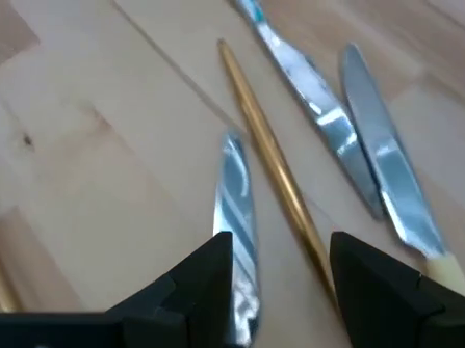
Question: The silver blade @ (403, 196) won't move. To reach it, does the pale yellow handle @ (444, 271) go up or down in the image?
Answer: up

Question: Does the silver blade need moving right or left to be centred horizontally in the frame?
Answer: left

